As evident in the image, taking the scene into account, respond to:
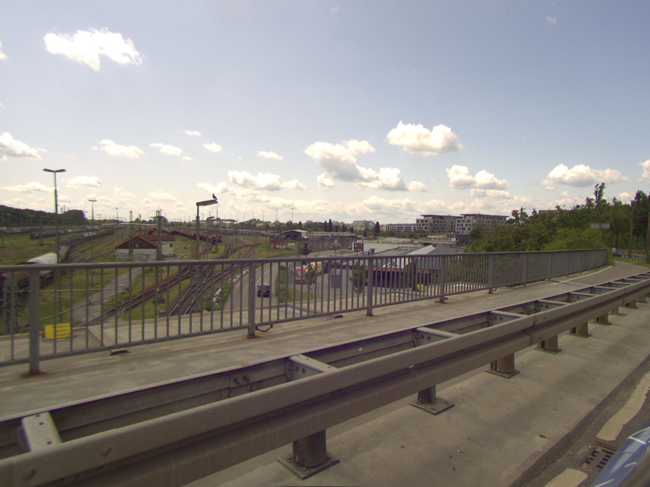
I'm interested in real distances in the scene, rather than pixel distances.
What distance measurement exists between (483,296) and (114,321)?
131 ft

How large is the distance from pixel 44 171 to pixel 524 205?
57.7 metres

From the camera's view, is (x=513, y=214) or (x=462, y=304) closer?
(x=462, y=304)

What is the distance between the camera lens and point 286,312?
46.1 meters

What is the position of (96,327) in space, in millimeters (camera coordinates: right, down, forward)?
(-21652, 7646, 37892)

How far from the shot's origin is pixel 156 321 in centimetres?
4068

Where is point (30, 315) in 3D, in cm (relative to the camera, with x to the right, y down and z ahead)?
(-2763, 648, 3733)

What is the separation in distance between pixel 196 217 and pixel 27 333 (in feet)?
95.2

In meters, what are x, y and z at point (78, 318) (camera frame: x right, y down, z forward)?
(-25.23, 7.44, 40.89)

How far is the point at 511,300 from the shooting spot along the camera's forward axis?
901 centimetres

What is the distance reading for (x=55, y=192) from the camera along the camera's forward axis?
2326 centimetres

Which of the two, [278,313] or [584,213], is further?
[584,213]

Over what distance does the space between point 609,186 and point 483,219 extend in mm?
41730

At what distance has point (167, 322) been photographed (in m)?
40.8

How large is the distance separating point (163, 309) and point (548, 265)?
43.1 metres

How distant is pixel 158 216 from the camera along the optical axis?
161 ft

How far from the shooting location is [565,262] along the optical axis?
48.0 ft

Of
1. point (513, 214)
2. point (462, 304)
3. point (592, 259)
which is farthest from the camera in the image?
point (513, 214)

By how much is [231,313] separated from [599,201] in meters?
53.7

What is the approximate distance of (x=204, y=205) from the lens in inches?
611

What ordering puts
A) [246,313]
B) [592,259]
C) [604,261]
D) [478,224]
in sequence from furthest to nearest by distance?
[246,313]
[478,224]
[604,261]
[592,259]

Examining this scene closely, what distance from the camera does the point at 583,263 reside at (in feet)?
55.3

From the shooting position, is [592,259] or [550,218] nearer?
[592,259]
